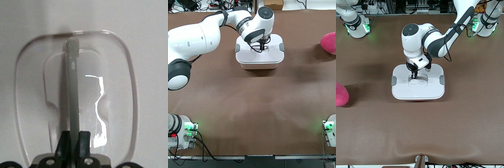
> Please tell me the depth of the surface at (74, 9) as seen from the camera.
6.5 inches.
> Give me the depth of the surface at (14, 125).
6.9 inches.
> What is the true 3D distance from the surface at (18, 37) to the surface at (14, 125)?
2.6 inches.
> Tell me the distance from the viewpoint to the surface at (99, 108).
7.2 inches.
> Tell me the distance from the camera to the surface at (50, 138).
7.2 inches.
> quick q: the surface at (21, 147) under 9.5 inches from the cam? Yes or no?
Yes.
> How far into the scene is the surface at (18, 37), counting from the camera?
6.4 inches.
